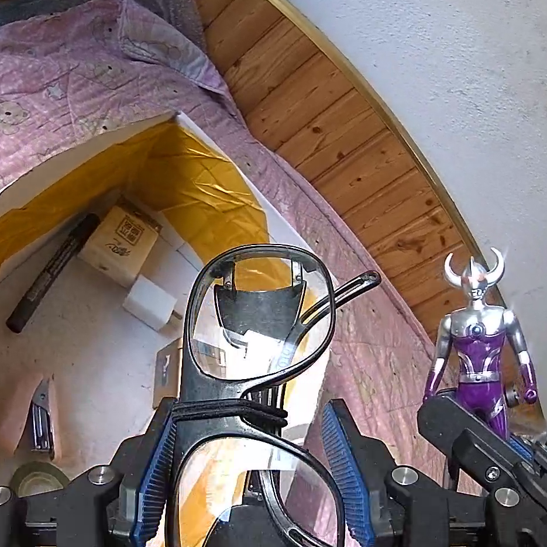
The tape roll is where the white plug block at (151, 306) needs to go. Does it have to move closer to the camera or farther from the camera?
closer
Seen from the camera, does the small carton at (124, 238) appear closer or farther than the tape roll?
farther
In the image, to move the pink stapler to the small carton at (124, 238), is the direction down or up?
up
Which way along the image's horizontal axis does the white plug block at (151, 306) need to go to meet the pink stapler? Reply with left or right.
left
